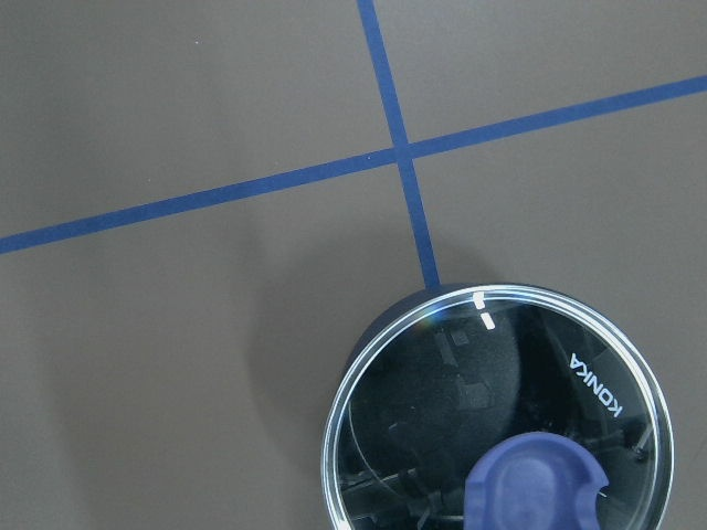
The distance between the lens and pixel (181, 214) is 33.0 centimetres.
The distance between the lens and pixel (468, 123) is 33.2 centimetres.
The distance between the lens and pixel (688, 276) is 34.0 centimetres.
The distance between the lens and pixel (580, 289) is 33.8 centimetres.
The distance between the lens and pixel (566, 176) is 33.5 centimetres.
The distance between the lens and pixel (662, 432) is 25.4 centimetres.
